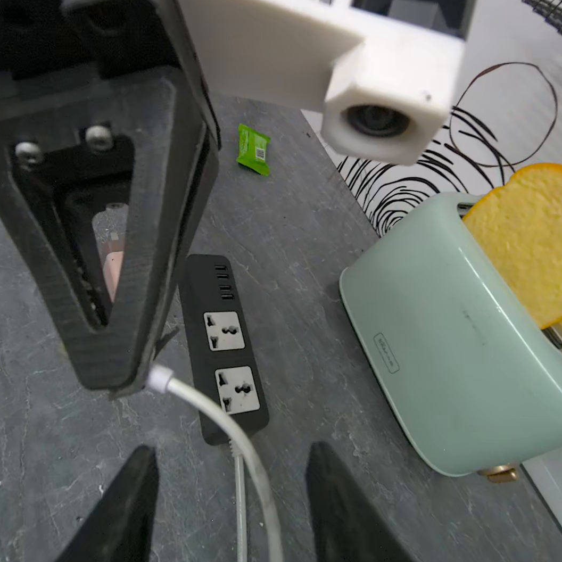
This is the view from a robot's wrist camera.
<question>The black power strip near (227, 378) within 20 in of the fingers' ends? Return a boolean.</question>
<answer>true</answer>
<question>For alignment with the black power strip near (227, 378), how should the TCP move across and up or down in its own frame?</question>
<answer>0.3 in to the left, then 5.1 in down</answer>
